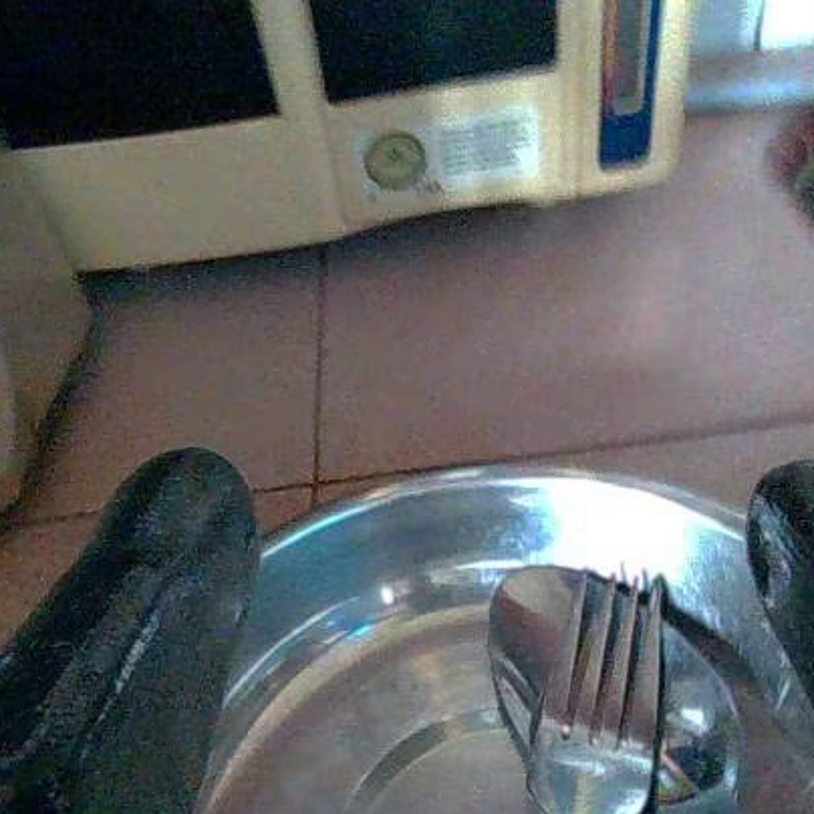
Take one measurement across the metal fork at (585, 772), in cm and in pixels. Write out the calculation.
Actual size ~ 2.3 cm
Edge pixels: (529, 767), (651, 779)
Apparent size = sqrt((651 - 529)**2 + (779 - 767)**2) = 123 px
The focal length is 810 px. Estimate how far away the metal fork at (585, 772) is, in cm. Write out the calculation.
Depth = focal length * actual size / apparent size = 810 * 2.3 / 123 = 15.1 cm
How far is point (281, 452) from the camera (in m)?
0.24
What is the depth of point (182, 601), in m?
0.07
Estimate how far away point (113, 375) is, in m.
0.26
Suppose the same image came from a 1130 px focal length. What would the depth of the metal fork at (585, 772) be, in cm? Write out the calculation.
Depth = focal length * actual size / apparent size = 1130 * 2.3 / 123 = 21.1 cm
